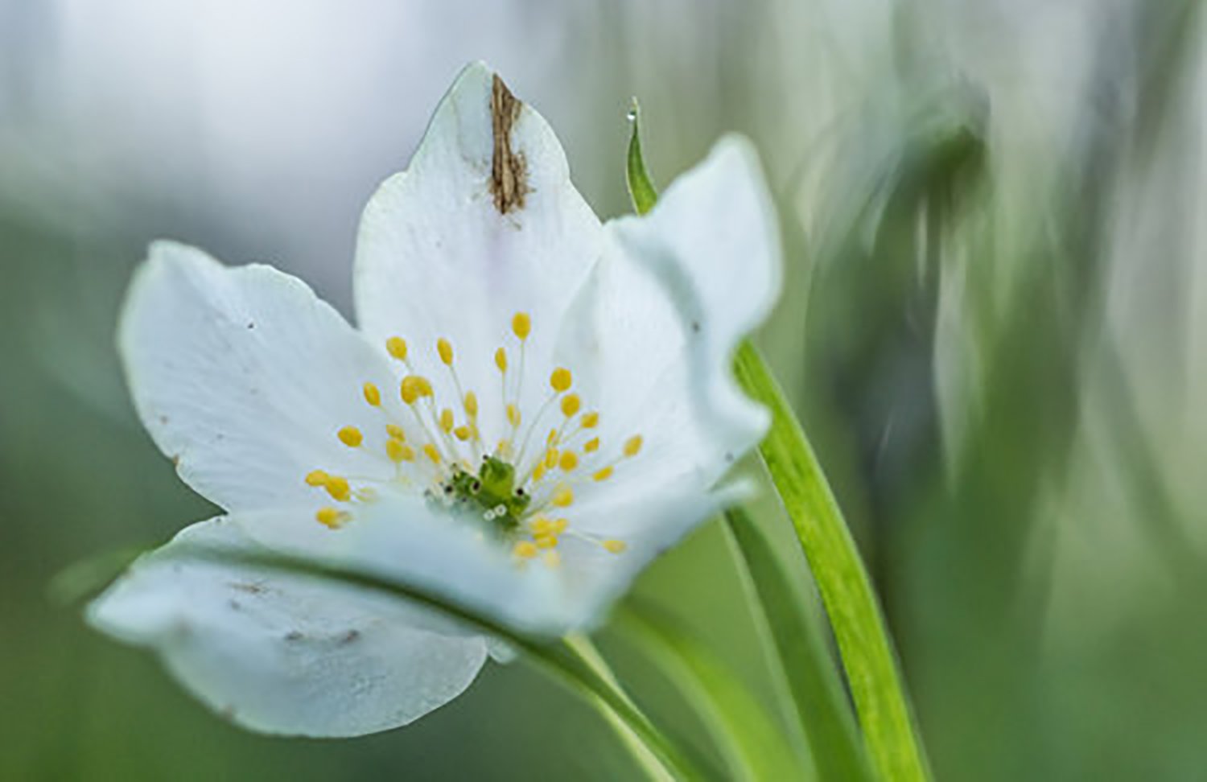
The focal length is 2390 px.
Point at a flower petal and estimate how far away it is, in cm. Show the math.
Position in the image: (284, 641)
Edges: (99, 598), (461, 692)
Size in pixels = √((461 − 99)² + (692 − 598)²) = 374 px
True size ≈ 1.7 cm
Distance = focal length × true size / size in pixels = 2390 × 1.7 / 374 = 10.9 cm
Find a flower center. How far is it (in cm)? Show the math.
Position in the image: (475, 465)
Edges: (337, 436), (636, 455)
Size in pixels = √((636 − 337)² + (455 − 436)²) = 300 px
True size ≈ 1.5 cm
Distance = focal length × true size / size in pixels = 2390 × 1.5 / 300 = 11.9 cm
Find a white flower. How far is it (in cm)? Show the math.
Position in the image: (442, 417)
Edges: (128, 640), (760, 181)
Size in pixels = √((760 − 128)² + (640 − 181)²) = 781 px
True size ≈ 3.8 cm
Distance = focal length × true size / size in pixels = 2390 × 3.8 / 781 = 11.6 cm
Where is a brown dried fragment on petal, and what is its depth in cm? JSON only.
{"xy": [504, 154], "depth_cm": 12.4}
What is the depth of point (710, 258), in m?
0.103
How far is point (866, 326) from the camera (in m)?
0.155
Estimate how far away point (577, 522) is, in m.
0.115
